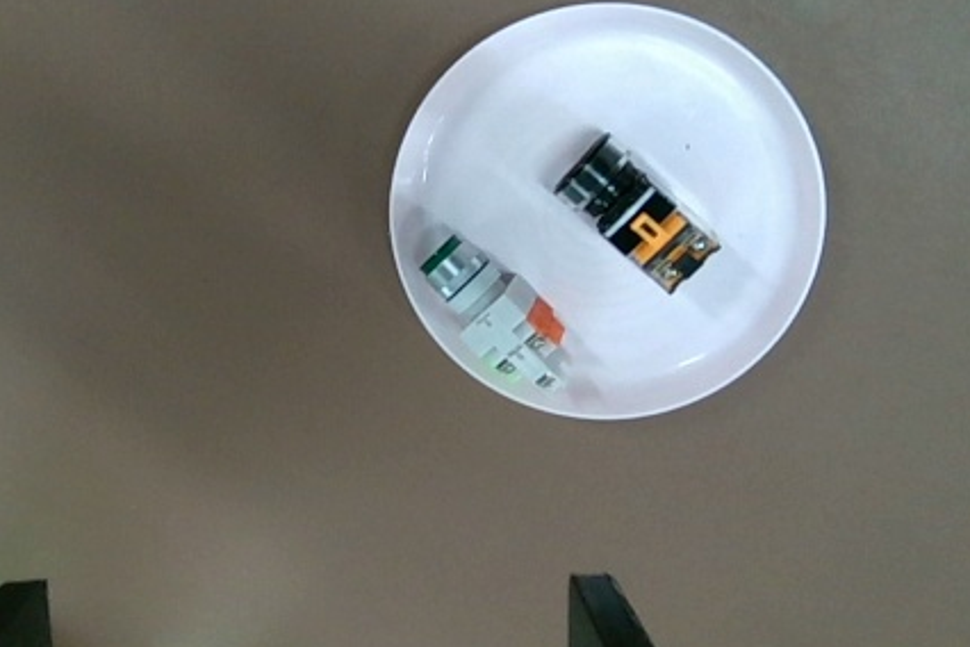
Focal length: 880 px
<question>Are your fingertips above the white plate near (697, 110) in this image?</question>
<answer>no</answer>
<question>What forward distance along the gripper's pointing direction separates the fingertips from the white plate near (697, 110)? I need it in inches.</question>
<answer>8.7</answer>
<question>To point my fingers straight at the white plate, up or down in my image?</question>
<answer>up</answer>
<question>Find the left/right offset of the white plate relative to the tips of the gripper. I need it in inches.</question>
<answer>right: 6.0</answer>
